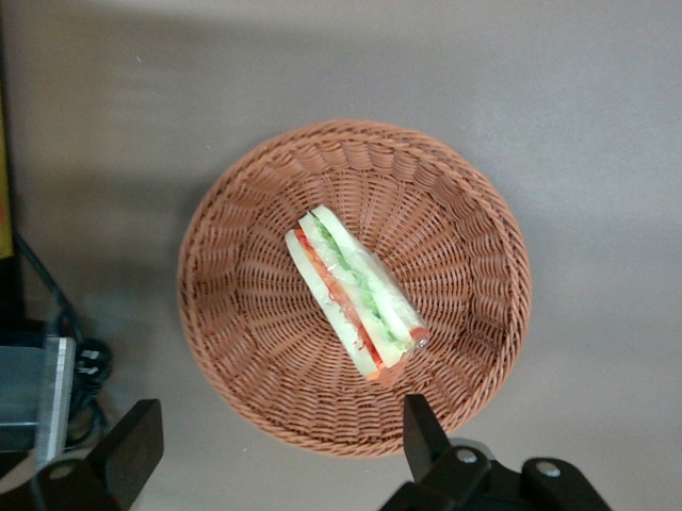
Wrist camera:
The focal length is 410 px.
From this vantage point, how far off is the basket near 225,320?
383 mm
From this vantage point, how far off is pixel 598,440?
417 mm
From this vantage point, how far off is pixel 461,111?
354 mm
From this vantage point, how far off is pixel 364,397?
405 mm
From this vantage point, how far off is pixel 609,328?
390 mm
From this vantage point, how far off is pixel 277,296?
384 mm
